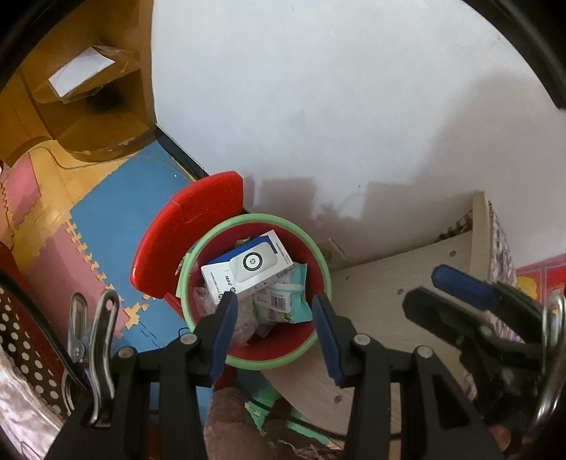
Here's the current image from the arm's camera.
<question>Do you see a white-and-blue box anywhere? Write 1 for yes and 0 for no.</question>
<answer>1</answer>
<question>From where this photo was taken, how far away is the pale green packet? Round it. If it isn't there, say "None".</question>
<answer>~37 cm</answer>
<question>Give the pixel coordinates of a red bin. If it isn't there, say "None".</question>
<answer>(283, 340)</answer>
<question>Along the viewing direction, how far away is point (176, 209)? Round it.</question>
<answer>~32 cm</answer>
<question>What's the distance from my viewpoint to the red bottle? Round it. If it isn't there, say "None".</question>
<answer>None</answer>
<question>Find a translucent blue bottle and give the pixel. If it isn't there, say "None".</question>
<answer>None</answer>
